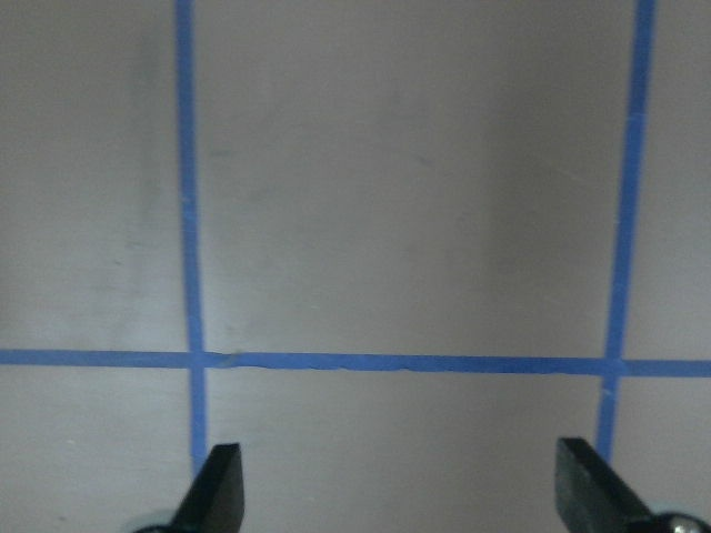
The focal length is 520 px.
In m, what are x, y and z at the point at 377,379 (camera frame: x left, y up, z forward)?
(-0.011, -0.066, 0.304)

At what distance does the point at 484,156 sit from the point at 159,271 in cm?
19.7

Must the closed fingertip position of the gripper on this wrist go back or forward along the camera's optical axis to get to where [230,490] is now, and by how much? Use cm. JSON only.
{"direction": "back", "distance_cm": 2.8}

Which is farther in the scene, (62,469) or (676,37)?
(62,469)

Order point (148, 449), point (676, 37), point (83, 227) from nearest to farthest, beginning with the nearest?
point (676, 37) < point (83, 227) < point (148, 449)

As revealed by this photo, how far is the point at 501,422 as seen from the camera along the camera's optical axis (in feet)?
0.995

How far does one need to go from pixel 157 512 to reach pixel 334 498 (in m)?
0.115

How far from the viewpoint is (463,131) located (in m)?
0.278

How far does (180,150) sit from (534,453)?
0.270m

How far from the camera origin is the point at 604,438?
300 mm

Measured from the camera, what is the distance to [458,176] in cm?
28.2

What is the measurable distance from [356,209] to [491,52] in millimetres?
109

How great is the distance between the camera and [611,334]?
0.952 ft

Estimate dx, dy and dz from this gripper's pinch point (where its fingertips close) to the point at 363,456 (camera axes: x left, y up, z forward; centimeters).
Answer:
(0.8, -5.8, 15.3)

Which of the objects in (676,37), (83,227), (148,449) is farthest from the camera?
(148,449)

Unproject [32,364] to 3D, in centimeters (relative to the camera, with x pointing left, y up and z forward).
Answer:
(20.1, -6.1, 31.8)

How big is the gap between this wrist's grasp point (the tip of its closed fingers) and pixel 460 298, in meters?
0.146

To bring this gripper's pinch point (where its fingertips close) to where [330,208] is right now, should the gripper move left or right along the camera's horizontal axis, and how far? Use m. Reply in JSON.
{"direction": "left", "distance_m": 0.027}

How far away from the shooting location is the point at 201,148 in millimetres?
289

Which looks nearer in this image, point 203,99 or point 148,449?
point 203,99

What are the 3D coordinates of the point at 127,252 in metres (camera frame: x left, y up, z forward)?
(0.135, 0.008, 0.302)

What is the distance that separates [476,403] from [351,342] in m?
0.081

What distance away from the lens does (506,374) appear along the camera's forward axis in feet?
0.979

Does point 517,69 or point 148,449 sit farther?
point 148,449

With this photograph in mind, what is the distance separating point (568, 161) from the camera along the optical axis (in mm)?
277

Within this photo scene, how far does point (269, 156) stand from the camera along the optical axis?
0.287 metres

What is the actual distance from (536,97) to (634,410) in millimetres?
186
